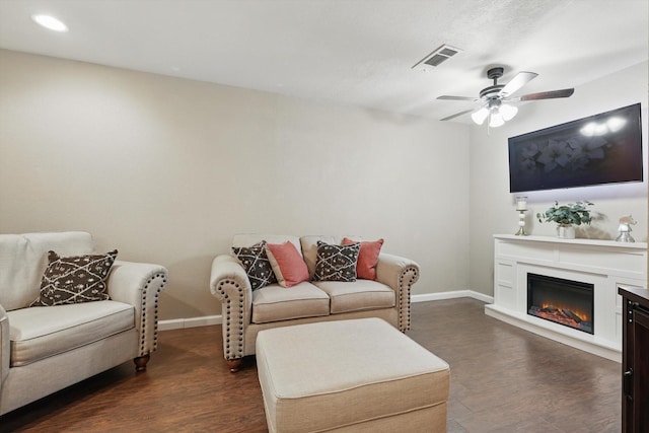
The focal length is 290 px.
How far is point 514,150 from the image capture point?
138 inches

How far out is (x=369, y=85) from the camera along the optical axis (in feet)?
10.4

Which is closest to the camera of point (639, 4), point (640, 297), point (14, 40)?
point (640, 297)

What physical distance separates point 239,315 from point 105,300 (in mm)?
985

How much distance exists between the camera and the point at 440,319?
3299mm

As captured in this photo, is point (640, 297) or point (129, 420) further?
point (129, 420)

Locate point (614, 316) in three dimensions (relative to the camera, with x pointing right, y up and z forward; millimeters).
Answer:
(2421, -840, 2461)

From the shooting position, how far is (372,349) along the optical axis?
1.53 meters

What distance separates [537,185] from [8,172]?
514 centimetres

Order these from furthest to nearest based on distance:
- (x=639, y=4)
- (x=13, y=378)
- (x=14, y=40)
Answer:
(x=14, y=40), (x=639, y=4), (x=13, y=378)

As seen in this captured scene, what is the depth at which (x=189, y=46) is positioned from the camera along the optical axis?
8.03 ft

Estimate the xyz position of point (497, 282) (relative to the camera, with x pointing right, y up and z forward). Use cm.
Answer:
(207, -79, 352)

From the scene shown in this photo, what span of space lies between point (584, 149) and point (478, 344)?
213cm

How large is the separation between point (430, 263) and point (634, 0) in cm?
306

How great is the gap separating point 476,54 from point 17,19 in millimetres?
3534

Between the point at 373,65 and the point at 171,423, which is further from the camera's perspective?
the point at 373,65

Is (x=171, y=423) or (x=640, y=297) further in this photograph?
(x=171, y=423)

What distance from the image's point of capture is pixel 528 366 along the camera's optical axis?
7.45 feet

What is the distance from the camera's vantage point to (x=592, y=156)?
9.10 ft

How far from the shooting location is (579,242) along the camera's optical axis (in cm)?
267

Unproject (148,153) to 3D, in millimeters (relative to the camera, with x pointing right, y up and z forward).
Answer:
(-1752, 626, 2930)

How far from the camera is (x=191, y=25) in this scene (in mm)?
2188

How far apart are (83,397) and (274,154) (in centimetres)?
257
